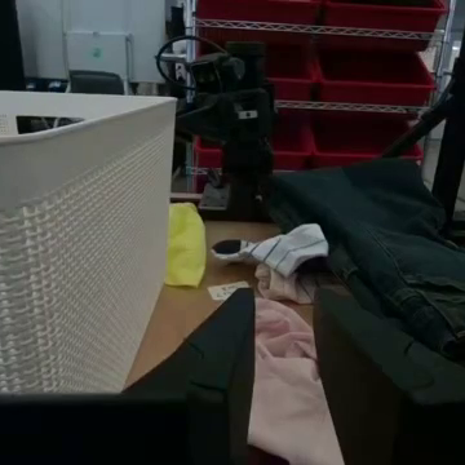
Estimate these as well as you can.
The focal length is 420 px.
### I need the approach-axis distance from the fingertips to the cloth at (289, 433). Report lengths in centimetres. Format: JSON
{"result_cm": 13.3}

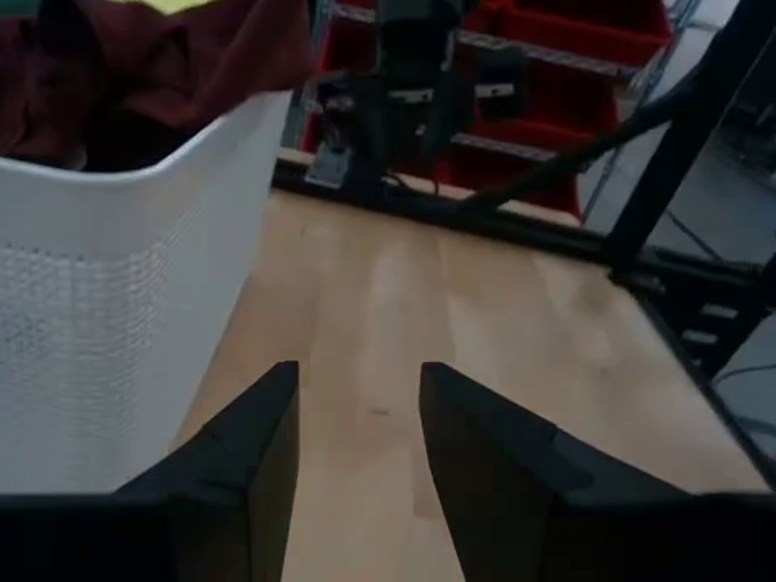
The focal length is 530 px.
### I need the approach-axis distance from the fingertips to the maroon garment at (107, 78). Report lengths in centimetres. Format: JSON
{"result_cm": 15.0}

